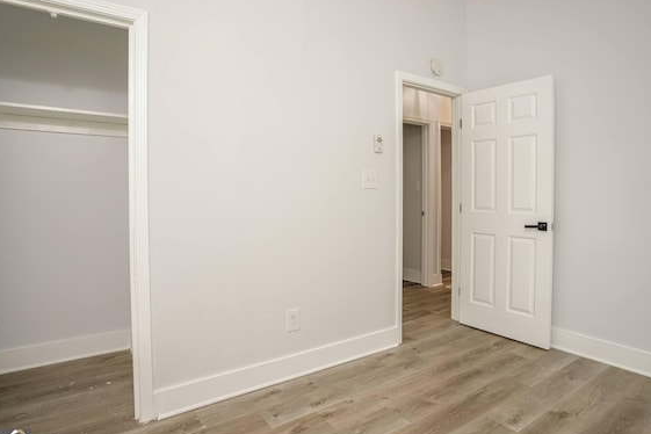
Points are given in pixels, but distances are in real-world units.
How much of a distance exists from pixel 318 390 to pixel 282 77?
198cm

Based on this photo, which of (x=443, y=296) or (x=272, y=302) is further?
(x=443, y=296)

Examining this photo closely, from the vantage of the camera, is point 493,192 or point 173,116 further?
point 493,192

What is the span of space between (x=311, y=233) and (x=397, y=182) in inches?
34.4

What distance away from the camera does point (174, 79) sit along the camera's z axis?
1.86m

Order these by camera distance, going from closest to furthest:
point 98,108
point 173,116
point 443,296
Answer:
point 173,116 → point 98,108 → point 443,296

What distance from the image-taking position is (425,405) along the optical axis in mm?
1973

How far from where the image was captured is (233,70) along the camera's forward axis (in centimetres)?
203

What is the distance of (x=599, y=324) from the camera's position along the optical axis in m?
2.52

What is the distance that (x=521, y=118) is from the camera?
2.68 metres

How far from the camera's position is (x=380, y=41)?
103 inches

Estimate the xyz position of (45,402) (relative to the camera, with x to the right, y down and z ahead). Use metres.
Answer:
(-1.62, 1.07, 2.05)

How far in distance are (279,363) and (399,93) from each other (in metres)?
2.20

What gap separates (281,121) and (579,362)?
2697mm

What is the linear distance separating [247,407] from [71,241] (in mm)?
1809

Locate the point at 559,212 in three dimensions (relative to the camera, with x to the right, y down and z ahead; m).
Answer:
(1.85, -0.03, 2.69)

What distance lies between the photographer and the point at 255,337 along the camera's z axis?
2.17 m

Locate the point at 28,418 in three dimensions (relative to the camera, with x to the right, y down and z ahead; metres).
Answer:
(-1.60, 1.08, 1.90)

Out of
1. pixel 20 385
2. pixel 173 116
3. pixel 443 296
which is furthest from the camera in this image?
pixel 443 296

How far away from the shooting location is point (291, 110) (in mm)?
2242

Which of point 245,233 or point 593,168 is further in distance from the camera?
point 593,168

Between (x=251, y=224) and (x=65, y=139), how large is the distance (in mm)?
1622

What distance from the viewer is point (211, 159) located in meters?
1.99
